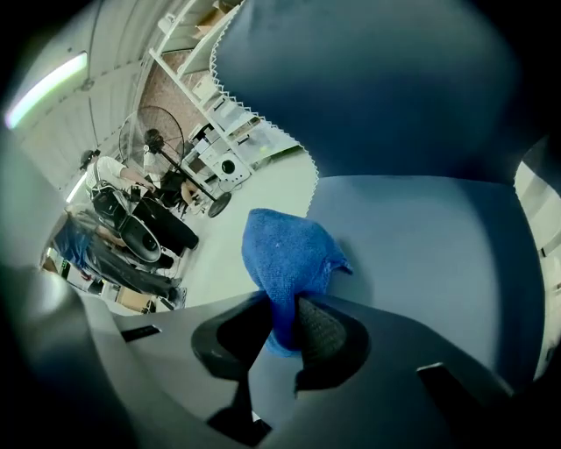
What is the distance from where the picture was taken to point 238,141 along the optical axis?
1.236 m

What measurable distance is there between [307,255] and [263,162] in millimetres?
1840

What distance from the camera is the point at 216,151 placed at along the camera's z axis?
1.581 m

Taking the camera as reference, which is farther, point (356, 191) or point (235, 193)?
point (235, 193)

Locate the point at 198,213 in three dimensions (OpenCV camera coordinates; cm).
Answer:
(-141.7, -17.5, 197.6)

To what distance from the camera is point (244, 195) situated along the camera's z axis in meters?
1.451

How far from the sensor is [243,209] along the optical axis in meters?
1.300

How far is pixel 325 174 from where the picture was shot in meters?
0.220

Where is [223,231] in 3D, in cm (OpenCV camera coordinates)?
(-61.7, 8.1, 127.4)

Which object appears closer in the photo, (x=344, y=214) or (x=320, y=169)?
(x=344, y=214)

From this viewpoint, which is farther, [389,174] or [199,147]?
[199,147]

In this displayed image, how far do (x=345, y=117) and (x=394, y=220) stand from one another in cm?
13.7

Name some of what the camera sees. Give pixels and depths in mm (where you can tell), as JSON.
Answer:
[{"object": "seat", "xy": [422, 236]}, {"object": "fan", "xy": [161, 141]}, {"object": "cloth", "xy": [285, 255], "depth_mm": 102}]

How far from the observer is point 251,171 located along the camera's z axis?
1.661 metres

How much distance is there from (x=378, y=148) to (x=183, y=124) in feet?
9.671

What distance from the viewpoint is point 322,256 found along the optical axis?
107mm

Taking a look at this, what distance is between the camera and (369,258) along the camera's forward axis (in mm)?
127

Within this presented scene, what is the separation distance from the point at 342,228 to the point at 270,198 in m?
1.020
